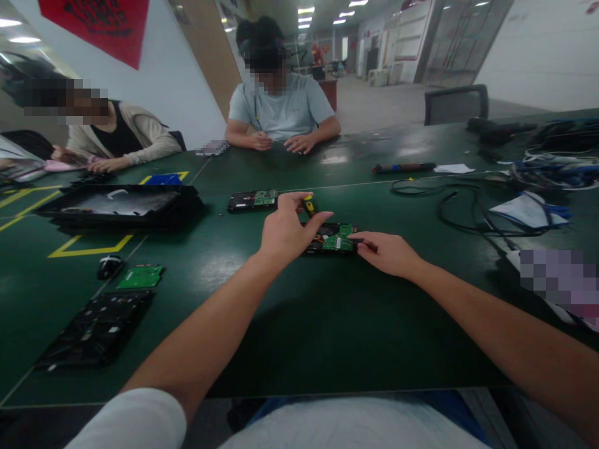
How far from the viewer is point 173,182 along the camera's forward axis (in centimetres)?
72.4

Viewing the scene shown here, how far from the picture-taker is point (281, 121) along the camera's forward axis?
109.5cm

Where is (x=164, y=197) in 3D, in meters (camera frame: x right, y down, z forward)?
(-0.369, -0.099, 0.571)

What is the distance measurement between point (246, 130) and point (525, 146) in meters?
1.215

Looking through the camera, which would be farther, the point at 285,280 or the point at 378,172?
the point at 378,172

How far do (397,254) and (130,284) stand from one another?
519 millimetres

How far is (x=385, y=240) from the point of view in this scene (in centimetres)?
34.6

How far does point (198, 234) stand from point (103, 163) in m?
0.867

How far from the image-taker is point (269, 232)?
28.5 centimetres

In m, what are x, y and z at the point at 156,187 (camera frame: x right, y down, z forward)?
(-0.428, -0.149, 0.625)

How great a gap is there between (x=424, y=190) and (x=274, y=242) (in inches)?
19.93

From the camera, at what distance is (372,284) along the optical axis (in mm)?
377

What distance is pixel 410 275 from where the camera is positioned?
30.7 cm

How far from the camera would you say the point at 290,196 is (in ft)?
0.935

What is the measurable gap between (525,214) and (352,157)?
583 mm

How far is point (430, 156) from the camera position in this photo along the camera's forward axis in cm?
72.2

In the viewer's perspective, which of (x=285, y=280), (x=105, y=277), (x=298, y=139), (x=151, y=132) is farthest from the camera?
(x=151, y=132)

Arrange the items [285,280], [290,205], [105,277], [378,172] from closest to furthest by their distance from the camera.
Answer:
[290,205] → [285,280] → [105,277] → [378,172]

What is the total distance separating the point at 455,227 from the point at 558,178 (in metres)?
0.296

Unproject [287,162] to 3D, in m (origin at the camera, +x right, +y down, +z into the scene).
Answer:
(-0.050, -0.369, 0.895)

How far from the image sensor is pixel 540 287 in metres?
0.292

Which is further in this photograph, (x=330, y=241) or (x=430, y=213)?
(x=430, y=213)
